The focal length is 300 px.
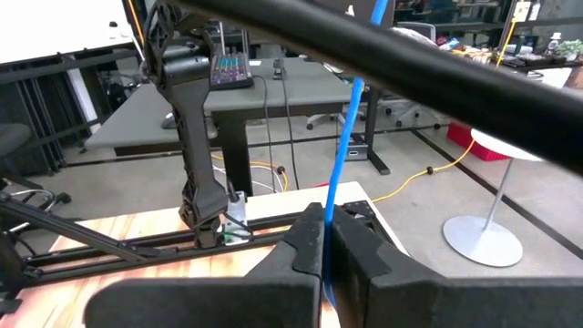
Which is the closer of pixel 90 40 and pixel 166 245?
pixel 166 245

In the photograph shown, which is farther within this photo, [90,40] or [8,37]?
[90,40]

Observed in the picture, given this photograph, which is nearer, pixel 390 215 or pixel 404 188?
pixel 390 215

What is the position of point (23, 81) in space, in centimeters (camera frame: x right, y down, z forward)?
(-189.8, -57.7, 201.6)

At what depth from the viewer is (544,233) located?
1716 mm

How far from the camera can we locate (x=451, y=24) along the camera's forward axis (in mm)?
3357

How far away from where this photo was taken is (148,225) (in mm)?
702

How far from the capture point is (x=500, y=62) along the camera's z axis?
2082 millimetres

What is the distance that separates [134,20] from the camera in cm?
247.1

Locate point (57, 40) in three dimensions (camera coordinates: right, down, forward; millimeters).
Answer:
(-1727, -897, 2098)

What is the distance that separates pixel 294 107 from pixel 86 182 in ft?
7.06

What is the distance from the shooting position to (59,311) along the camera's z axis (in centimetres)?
51.7

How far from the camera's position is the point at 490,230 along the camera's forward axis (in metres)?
1.72

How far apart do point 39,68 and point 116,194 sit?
40.56 inches

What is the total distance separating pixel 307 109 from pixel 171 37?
0.50 meters

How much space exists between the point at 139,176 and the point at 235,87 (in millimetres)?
1784

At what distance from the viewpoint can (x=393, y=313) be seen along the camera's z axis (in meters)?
0.05

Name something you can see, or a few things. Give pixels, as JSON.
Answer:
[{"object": "strand", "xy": [342, 156]}]
